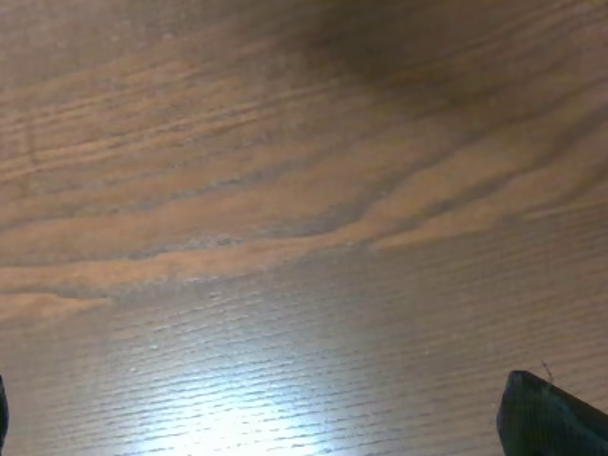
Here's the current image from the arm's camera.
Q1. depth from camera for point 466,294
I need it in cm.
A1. Around 25.8 centimeters.

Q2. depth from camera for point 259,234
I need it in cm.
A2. Around 26.0 centimeters.

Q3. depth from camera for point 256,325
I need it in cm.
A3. Around 26.0 centimeters.

